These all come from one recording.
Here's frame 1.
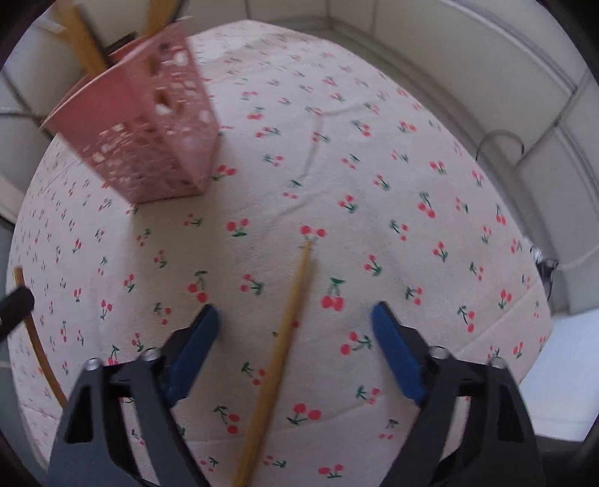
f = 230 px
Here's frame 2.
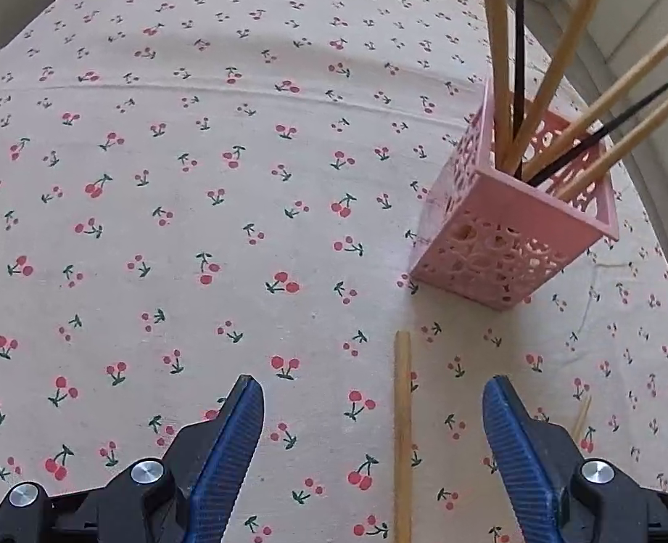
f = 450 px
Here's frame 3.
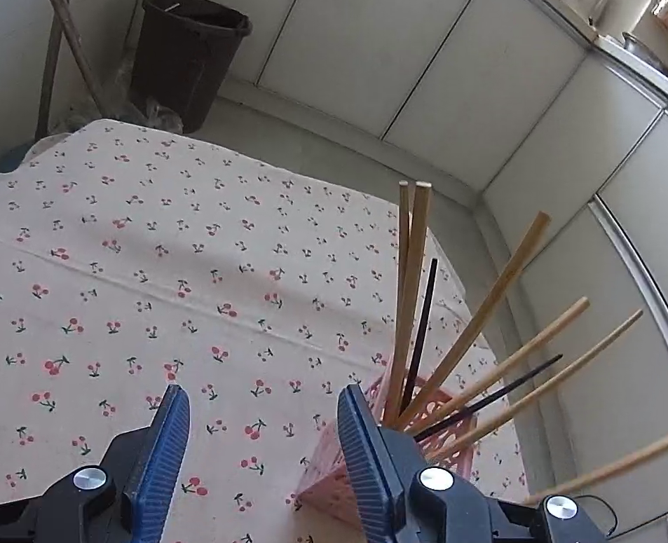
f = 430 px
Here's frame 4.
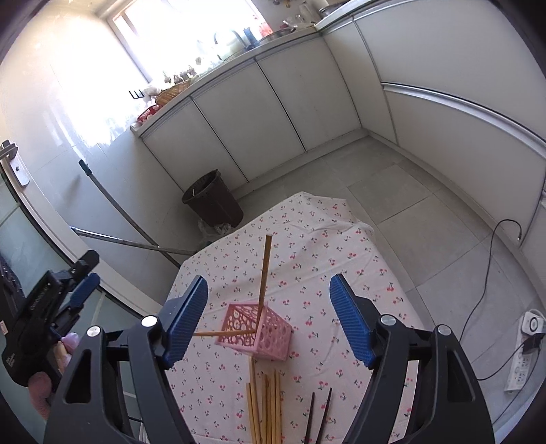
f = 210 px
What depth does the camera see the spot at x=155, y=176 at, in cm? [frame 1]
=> 11.8 cm.
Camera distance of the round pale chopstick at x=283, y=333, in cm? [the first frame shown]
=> 11.2 cm.
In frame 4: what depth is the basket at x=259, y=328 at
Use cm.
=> 25.9 cm.
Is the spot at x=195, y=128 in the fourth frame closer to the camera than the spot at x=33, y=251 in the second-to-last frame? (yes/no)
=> No.
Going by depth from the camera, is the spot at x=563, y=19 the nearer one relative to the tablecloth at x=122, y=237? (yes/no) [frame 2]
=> No.
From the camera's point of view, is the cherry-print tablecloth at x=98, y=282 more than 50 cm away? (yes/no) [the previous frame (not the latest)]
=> No.
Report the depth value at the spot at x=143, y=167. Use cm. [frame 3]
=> 42.0 cm.
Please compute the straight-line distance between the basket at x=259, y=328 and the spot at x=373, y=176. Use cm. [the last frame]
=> 90.5 cm.
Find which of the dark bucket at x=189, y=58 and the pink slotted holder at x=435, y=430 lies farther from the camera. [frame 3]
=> The dark bucket.
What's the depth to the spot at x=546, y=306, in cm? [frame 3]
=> 100.2 cm.
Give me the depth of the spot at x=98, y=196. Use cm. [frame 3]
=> 36.6 cm.
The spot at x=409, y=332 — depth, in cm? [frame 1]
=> 8.4 cm.
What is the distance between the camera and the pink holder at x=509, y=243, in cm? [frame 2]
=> 20.7 cm.
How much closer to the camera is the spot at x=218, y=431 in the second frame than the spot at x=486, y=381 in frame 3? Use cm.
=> 17.6 cm.
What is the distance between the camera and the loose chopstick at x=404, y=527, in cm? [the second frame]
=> 19.2 cm.
